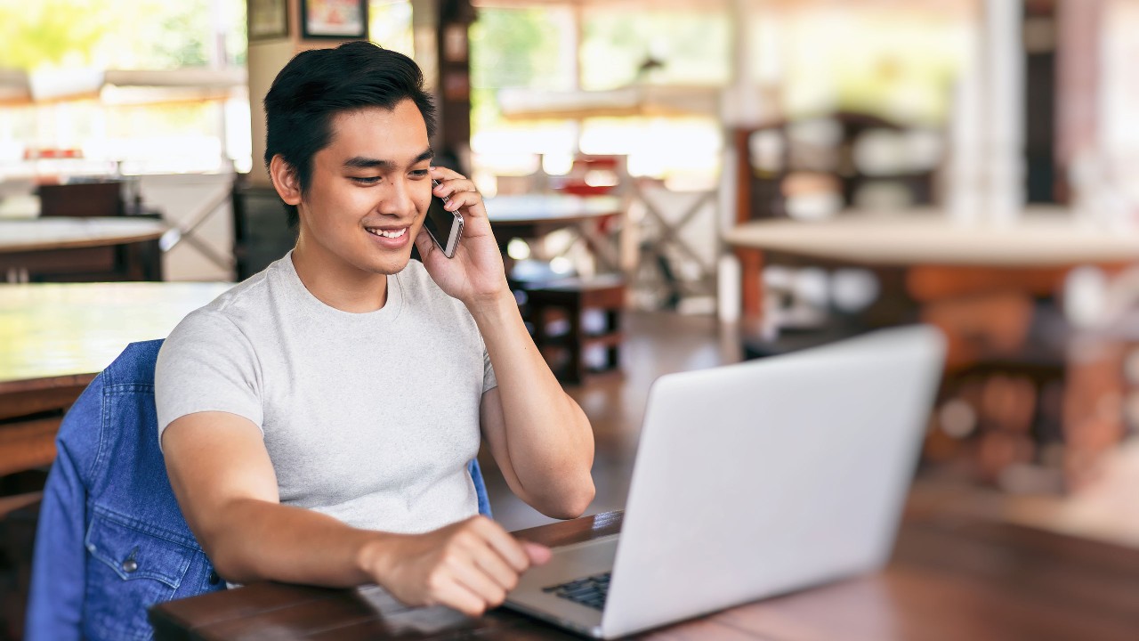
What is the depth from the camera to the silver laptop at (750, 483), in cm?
187.0
